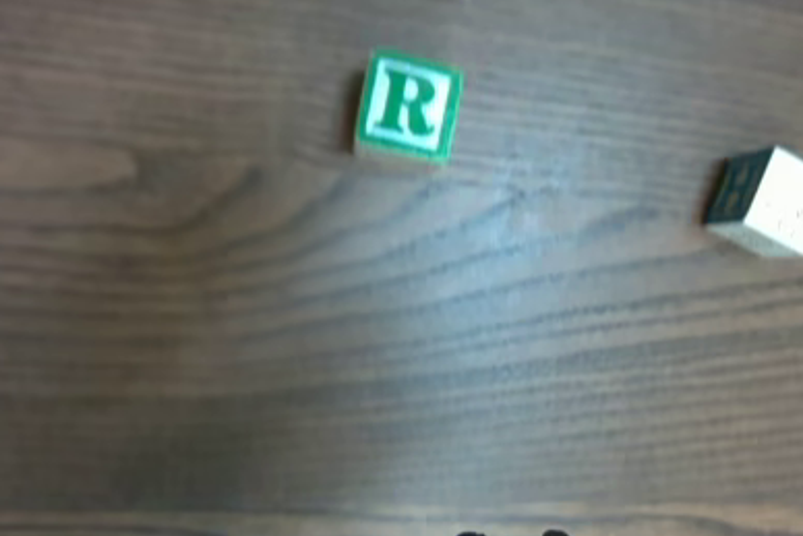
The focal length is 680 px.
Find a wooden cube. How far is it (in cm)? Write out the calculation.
Pixel: (775, 195)
Opposite edges: (751, 251), (794, 154)
Size in pixels = √((794 - 751)² + (251 - 154)²) = 106 px
Actual size ≈ 3.8 cm
Distance = focal length × actual size / size in pixels = 680 × 3.8 / 106 = 24.4 cm
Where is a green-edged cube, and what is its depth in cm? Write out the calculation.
Pixel: (412, 85)
Opposite edges: (400, 161), (418, 59)
Size in pixels = √((418 - 400)² + (161 - 59)²) = 104 px
Actual size ≈ 3.2 cm
Distance = focal length × actual size / size in pixels = 680 × 3.2 / 104 = 20.9 cm
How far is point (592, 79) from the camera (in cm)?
25.1
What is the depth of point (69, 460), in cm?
22.7
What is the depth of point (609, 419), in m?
0.267
